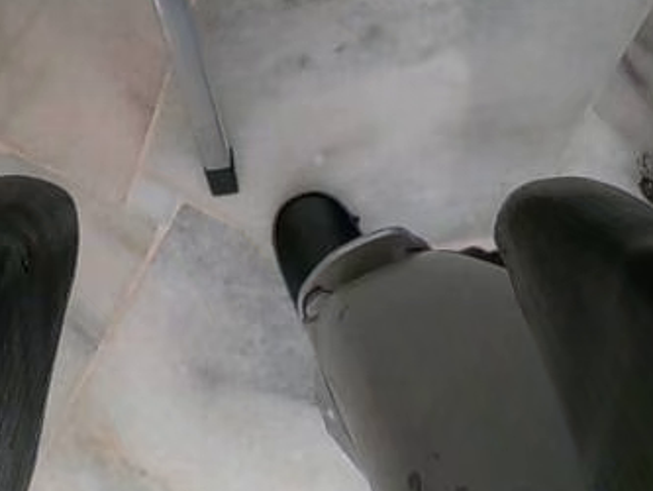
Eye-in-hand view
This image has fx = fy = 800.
(1) distance camera the spot at pixel x=561, y=156
[millimetres]
Solution: 644 mm
(2) distance camera the spot at pixel x=42, y=40
[millimetres]
Solution: 609 mm
(3) distance camera the marble floor seen at x=436, y=12
[millimetres]
Solution: 625 mm
